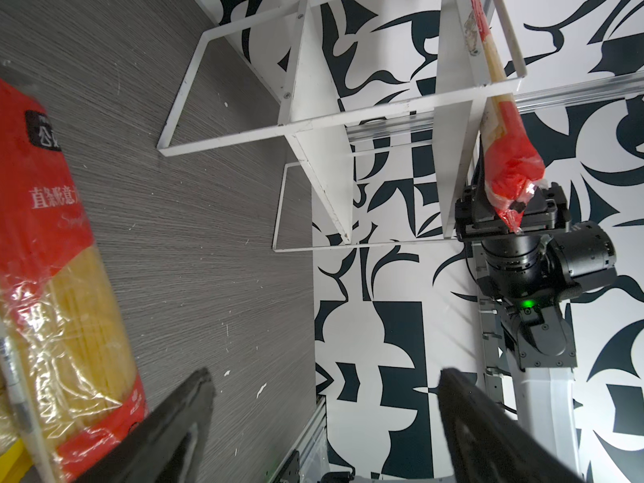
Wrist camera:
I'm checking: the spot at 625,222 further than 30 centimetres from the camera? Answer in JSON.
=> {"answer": true}
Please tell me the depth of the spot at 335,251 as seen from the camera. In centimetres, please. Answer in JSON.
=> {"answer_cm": 83.1}
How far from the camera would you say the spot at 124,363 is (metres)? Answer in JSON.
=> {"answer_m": 0.219}
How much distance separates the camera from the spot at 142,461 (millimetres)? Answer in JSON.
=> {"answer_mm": 63}
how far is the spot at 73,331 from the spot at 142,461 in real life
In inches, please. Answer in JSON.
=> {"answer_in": 6.8}
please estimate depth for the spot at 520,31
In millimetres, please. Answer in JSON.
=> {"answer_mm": 491}
